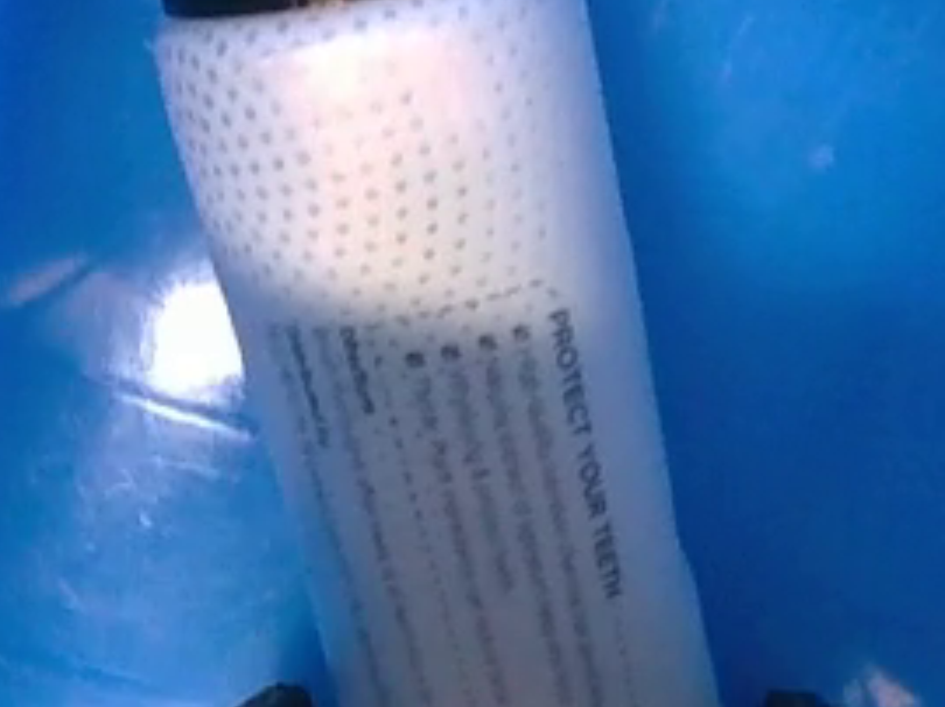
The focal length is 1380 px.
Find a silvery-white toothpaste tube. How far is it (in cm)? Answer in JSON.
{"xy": [379, 82], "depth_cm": 9.8}
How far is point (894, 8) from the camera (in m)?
0.117
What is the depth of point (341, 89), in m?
0.098
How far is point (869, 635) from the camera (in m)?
0.147
